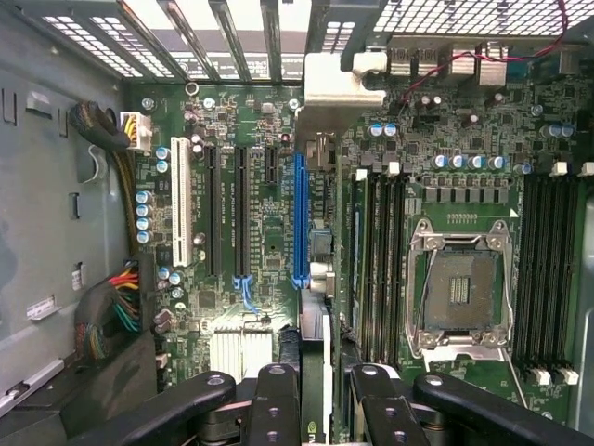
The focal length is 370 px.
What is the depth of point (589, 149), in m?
0.258
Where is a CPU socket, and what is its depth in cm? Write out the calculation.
Location: (461, 290)
Endpoints: (459, 233), (459, 354)
Size in pixels = 354 - 233 = 121 px
True size ≈ 8.6 cm
Depth = focal length · true size / size in pixels = 370 · 8.6 / 121 = 26.3 cm
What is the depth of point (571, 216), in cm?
26.0
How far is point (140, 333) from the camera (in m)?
0.233
